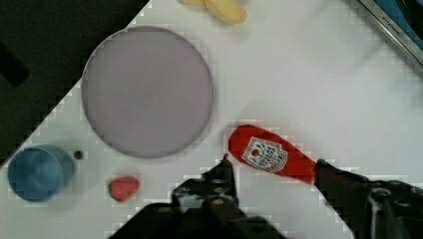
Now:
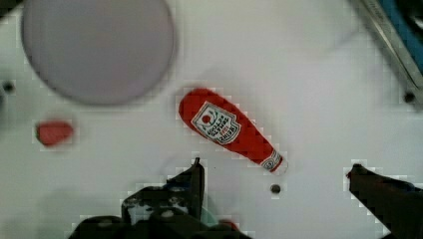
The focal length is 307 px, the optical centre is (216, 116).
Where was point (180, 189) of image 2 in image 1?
on the gripper
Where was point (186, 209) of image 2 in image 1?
on the gripper
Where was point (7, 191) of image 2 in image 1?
out of view
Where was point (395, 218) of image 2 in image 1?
on the gripper
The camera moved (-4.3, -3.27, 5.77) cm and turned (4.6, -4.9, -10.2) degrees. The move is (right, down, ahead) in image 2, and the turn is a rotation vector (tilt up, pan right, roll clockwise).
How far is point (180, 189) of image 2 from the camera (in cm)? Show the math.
In image 1: it moves with the camera, so can't triangulate
Estimated depth ≈ 12.4 cm
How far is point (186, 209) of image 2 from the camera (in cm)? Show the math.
In image 1: it moves with the camera, so can't triangulate
Estimated depth ≈ 10.8 cm
